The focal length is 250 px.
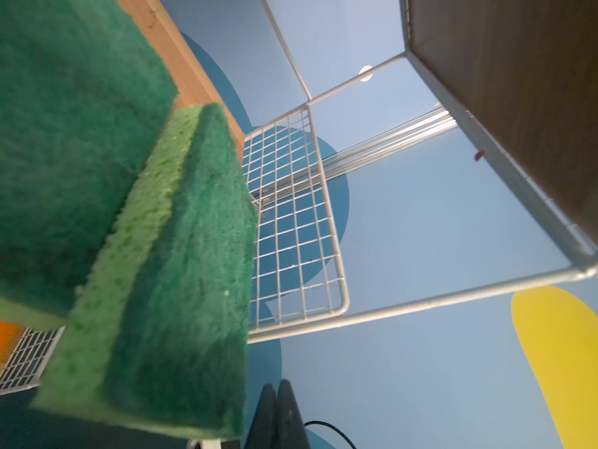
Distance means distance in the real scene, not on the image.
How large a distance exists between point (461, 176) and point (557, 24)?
1.594 feet

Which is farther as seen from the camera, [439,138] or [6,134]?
[439,138]

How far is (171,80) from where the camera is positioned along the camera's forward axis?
0.388 ft

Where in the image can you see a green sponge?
[174,272]

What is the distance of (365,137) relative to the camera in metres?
0.576

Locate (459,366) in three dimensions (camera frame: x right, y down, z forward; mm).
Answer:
(247, 207, 403)

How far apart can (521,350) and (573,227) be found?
1.372ft

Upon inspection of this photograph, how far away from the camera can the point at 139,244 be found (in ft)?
0.211

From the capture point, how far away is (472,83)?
0.428 feet

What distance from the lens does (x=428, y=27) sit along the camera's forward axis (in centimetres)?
16.3

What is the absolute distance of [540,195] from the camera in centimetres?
10.2

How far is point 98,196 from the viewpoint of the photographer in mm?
69

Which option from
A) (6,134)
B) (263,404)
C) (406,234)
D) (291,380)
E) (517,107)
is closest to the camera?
(6,134)

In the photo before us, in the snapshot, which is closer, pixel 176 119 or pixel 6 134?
pixel 6 134

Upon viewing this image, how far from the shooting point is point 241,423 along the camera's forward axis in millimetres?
88

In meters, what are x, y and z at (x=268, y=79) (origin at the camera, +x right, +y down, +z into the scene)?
(-0.052, -0.218, 0.414)

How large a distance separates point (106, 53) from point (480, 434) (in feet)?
1.791

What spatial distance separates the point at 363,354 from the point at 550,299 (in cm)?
28.4
